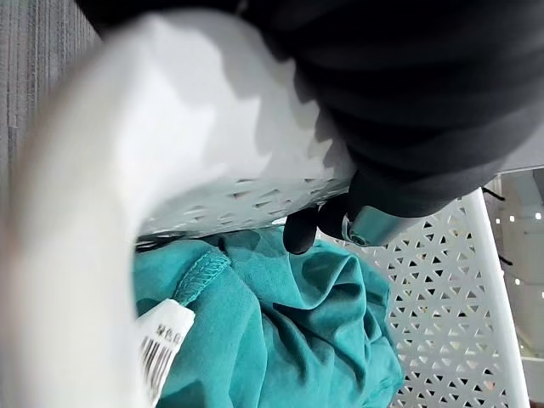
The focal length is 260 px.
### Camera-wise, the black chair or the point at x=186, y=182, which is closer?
No black chair visible

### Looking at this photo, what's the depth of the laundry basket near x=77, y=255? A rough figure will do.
About 41 millimeters

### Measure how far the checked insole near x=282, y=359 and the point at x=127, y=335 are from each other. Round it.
Checked insole not visible

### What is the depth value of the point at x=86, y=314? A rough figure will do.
About 41 millimeters

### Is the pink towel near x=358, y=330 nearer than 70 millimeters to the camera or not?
Can't see any pink towel

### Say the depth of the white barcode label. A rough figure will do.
About 84 millimeters

